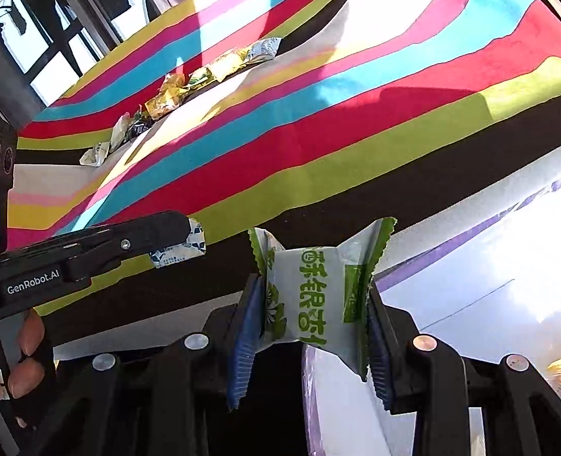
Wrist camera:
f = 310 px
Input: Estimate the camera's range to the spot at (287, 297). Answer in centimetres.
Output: 10.8 centimetres
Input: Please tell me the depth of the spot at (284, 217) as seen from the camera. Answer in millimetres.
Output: 206 millimetres
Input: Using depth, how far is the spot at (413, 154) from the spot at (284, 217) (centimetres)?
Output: 9.5 centimetres
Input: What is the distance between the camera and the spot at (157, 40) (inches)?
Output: 22.1 inches
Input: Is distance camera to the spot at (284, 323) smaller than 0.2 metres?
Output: yep
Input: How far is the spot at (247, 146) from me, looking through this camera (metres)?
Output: 0.286 metres
